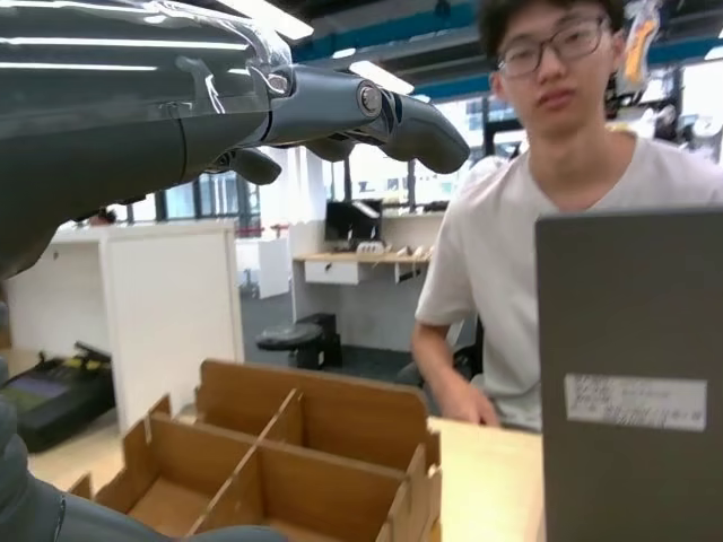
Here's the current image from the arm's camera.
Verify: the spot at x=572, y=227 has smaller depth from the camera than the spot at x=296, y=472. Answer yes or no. yes
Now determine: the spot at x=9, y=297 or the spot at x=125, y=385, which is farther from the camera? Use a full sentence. Of the two, the spot at x=9, y=297 and the spot at x=125, y=385, the farther is the spot at x=9, y=297.
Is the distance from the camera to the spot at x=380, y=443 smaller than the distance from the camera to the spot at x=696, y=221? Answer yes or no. no
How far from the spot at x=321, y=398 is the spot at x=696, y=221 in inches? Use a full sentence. Going straight from the spot at x=696, y=221 to the spot at x=321, y=398 covers 9.1 in.
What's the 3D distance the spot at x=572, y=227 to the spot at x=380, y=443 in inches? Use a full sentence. The spot at x=572, y=227 and the spot at x=380, y=443 sit about 6.9 in from each other.
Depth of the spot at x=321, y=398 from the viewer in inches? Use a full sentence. The photo places the spot at x=321, y=398 at a depth of 12.9 in.
